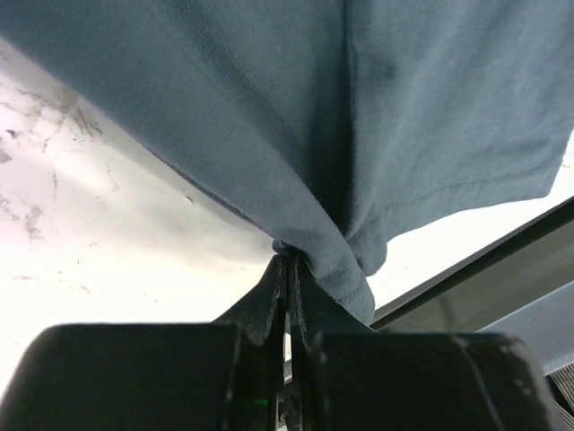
I'd like the distance from the camera to the spot at (26,416). [cm]
2.9 cm

What is the true 3D distance from the spot at (35,270) to the spot at (543,322), in cm?
48.3 cm

Which is closest to the camera between the spot at (93,265) and the spot at (267,333)?
the spot at (267,333)

